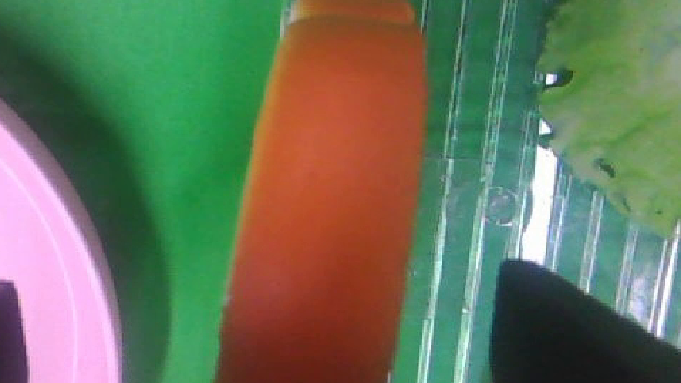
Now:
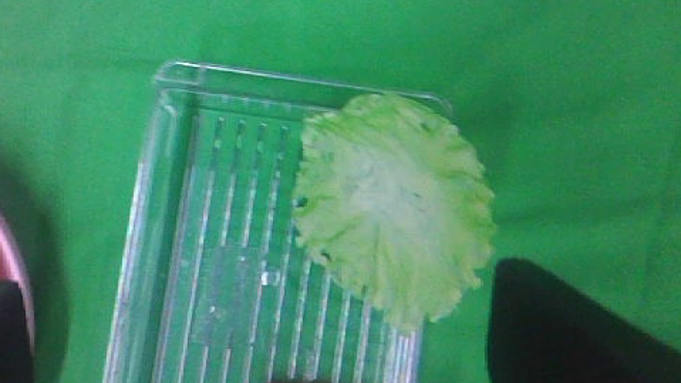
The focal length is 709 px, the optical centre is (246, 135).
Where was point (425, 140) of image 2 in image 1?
out of view
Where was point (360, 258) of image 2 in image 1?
[678, 172]
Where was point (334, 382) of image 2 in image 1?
hidden
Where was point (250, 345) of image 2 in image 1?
[468, 312]
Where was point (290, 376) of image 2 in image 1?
hidden
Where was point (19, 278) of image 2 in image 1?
[82, 250]
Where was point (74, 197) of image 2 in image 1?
[153, 94]
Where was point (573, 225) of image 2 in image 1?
out of view
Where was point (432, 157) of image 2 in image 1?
out of view
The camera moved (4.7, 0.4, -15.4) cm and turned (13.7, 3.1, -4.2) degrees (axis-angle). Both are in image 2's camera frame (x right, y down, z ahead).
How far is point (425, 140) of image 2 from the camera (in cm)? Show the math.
Same point in image 1: out of view, so can't triangulate
Depth by eye ≈ 28.6 cm
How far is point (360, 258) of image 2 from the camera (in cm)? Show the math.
Same point in image 1: (678, 172)
Lens distortion: small
Corrected for the turn = (678, 172) rotated by (-13.7, -3.1, 4.2) degrees = (636, 375)
Parallax in x = 636 − 360 = 276 px
Pixels from centre = 636 − 246 = 390 px
Depth = (focal length × move right − pixels from centre × move ahead) ÷ parallax = (709 × 4.7 − 390 × (-15.4)) ÷ 276 = (3332.3 − (-6006)) ÷ 276 = 9338.3 ÷ 276 = 33.8 cm
